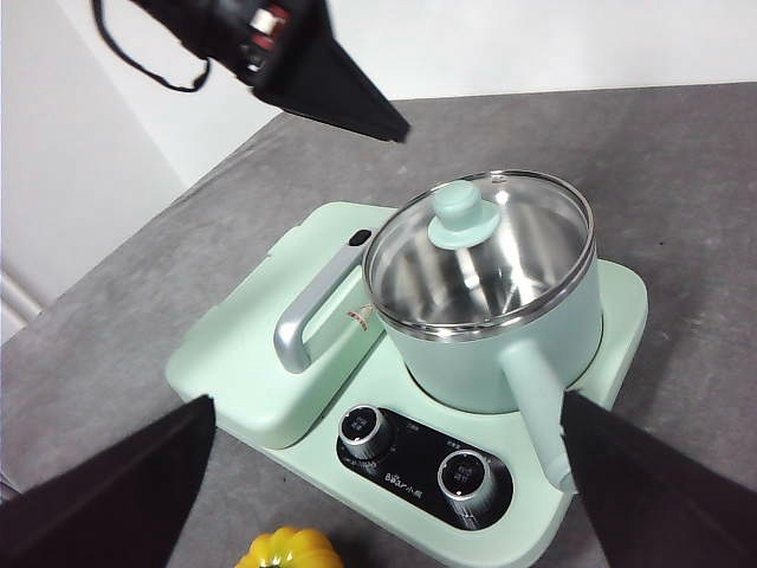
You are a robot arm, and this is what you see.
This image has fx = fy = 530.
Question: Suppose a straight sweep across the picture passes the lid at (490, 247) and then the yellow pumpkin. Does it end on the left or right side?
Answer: Left.

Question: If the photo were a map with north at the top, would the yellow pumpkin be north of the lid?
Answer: No.

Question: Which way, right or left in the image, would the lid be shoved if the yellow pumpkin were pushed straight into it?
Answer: Right.

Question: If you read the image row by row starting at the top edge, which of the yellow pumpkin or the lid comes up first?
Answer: The lid.

